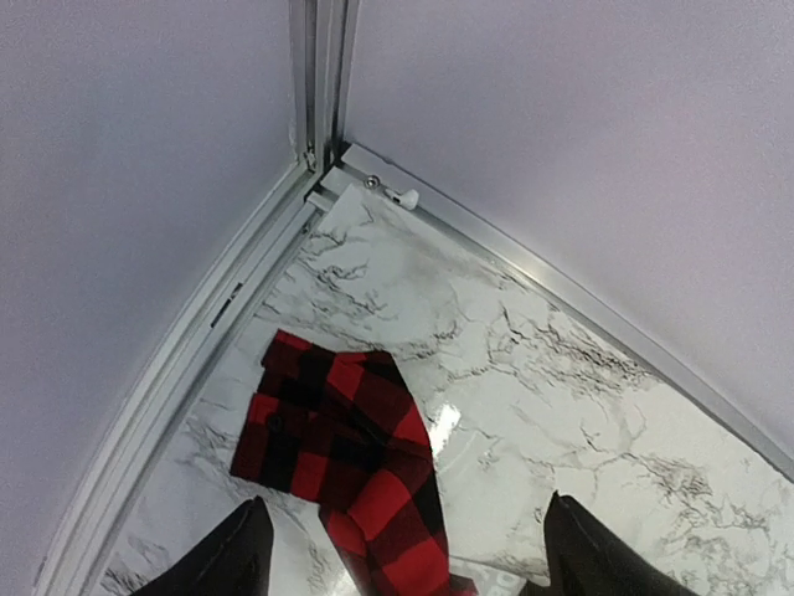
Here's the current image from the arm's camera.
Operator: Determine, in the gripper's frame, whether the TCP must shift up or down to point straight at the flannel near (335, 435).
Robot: Down
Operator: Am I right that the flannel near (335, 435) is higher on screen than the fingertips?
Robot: Yes
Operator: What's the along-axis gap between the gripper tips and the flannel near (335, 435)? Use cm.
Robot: 14.0 cm
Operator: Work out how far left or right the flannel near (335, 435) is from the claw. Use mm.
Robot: Left: 46 mm
